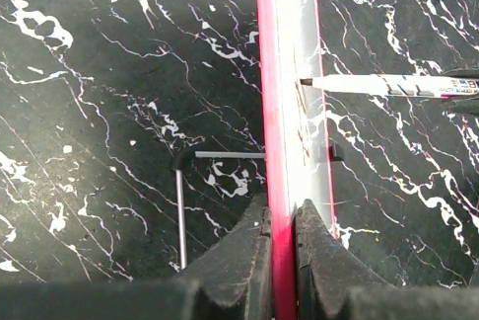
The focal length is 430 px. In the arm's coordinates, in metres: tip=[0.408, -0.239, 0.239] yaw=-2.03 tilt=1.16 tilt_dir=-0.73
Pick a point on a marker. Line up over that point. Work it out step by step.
Marker: at (377, 85)
Where the gripper would land: (133, 226)
Gap right in the image ≈ 0.063 m
Gap up in the image ≈ 0.062 m
Image right, in the arm's axes = (cos(yaw), sin(yaw)) = (cos(-2.03), sin(-2.03)) = (-0.443, -0.896)
Image up, in the arm's axes = (-sin(yaw), cos(yaw)) = (0.896, -0.443)
Move = gap right * image right + gap up * image up = 0.063 * (-0.443, -0.896) + 0.062 * (0.896, -0.443) = (0.028, -0.084) m
Goal = tip + move = (0.408, -0.239) + (0.028, -0.084) = (0.436, -0.323) m
Distance to move = sqrt(0.028^2 + (-0.084)^2) = 0.089 m
Lined up to begin with (within 0.02 m)? 0.089 >= 0.02, so no
